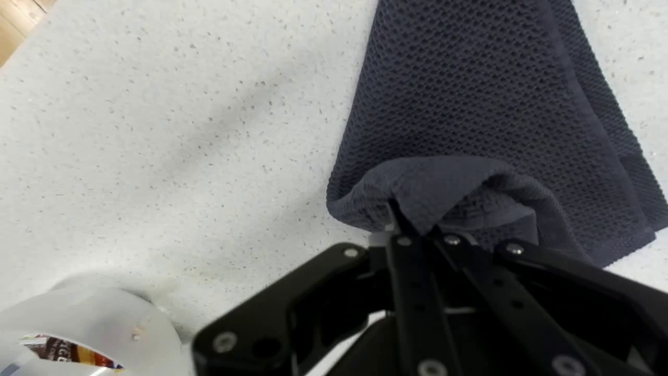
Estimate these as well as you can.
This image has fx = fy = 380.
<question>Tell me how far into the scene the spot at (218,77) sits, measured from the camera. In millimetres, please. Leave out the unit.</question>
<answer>266</answer>
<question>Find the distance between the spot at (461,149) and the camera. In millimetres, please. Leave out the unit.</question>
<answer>266</answer>
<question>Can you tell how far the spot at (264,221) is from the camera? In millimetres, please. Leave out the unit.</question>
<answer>325</answer>
